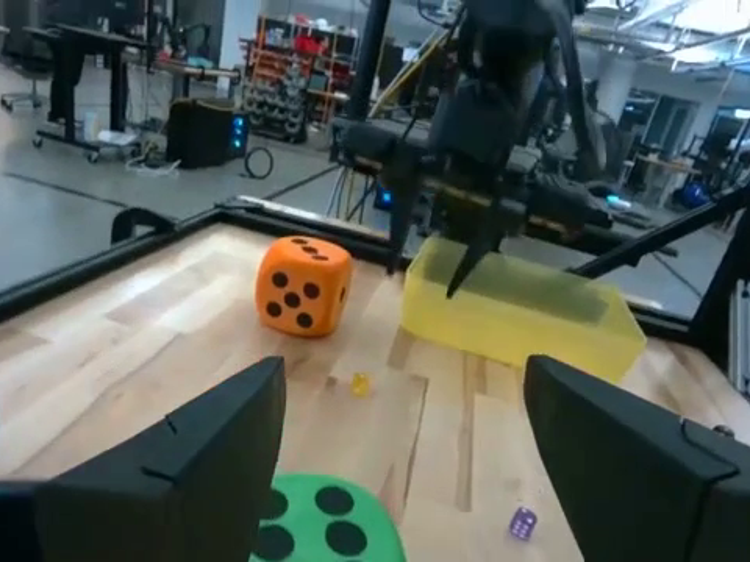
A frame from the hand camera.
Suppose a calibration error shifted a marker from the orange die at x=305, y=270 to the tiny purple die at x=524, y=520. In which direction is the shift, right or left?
Right
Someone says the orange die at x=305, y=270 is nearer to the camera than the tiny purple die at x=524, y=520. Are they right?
No
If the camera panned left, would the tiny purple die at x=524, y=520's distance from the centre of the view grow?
Yes
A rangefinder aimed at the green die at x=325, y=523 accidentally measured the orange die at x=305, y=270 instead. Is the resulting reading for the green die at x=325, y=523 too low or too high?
Too high
